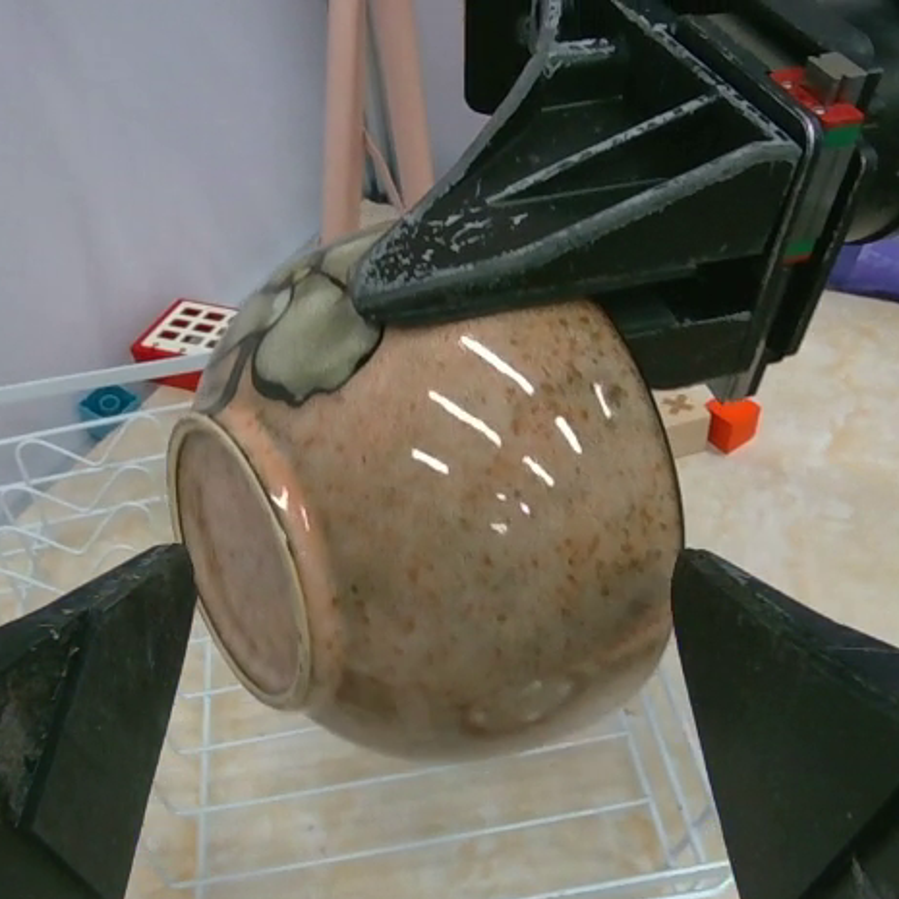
Relative to my fingertips, how far to the side is the bowl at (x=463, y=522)? Right: 0.6 centimeters
